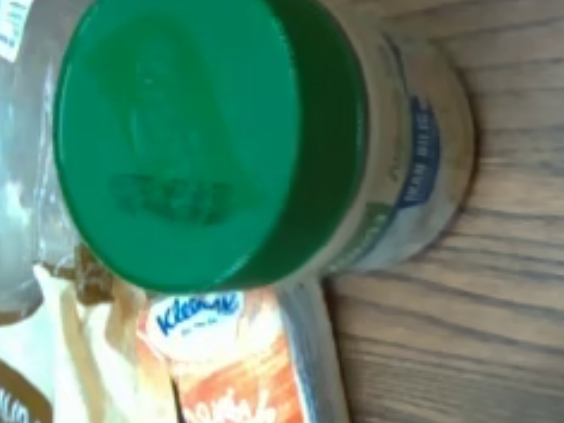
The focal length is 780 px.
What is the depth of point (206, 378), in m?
0.220
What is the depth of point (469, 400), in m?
0.211
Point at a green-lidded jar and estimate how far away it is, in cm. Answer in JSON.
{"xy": [266, 127], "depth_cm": 13.7}
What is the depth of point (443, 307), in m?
0.212
